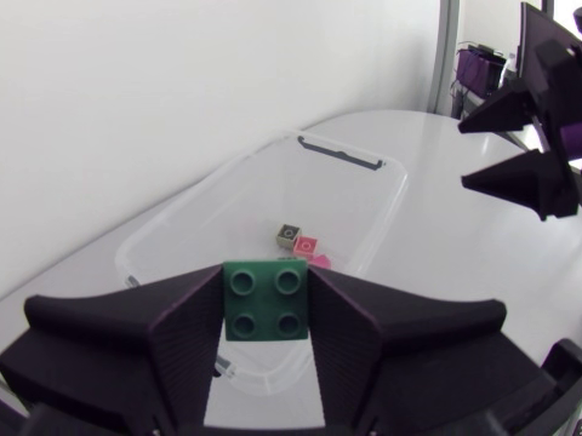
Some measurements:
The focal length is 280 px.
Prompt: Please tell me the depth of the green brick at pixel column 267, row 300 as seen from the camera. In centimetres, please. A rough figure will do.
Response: Approximately 10 cm.

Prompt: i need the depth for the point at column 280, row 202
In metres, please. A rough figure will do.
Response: Approximately 0.42 m.

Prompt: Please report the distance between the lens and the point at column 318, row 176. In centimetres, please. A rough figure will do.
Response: Approximately 38 cm.

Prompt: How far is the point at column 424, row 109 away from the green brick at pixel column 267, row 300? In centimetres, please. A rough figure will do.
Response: Approximately 163 cm.

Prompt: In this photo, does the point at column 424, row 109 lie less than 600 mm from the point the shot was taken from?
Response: No.

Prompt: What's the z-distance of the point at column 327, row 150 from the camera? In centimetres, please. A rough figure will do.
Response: Approximately 35 cm.

